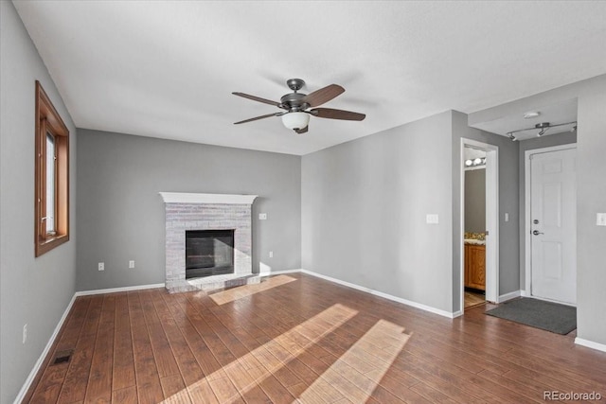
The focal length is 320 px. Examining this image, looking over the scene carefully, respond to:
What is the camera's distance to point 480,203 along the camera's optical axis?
576 cm

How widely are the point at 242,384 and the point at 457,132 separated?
3.54 metres

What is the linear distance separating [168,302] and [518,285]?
5.08 meters

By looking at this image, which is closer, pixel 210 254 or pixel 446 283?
pixel 446 283

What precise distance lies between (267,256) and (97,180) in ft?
10.4

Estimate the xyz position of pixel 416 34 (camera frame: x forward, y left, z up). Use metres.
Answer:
(2.24, -0.79, 1.17)

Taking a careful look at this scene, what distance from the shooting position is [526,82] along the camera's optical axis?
10.0 feet

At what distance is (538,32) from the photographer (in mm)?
2209

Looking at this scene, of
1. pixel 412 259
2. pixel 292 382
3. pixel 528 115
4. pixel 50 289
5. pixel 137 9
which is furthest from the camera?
pixel 412 259

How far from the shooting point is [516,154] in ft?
15.6

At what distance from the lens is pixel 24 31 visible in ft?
7.09

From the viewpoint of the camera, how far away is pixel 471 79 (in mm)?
2975

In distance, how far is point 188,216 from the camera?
17.6 ft

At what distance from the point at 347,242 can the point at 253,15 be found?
13.3 ft

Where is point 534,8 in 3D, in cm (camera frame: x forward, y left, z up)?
(195, -141, 118)

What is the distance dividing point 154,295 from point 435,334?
3.83 metres

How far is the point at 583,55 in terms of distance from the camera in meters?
2.52

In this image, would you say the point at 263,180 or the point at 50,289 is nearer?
the point at 50,289

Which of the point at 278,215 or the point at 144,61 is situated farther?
the point at 278,215

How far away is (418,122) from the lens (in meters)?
4.22

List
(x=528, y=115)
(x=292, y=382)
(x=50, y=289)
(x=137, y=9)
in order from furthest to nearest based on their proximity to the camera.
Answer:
(x=528, y=115), (x=50, y=289), (x=292, y=382), (x=137, y=9)

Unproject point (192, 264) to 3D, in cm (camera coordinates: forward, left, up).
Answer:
(549, 189, -107)

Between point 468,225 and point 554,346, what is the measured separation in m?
3.22
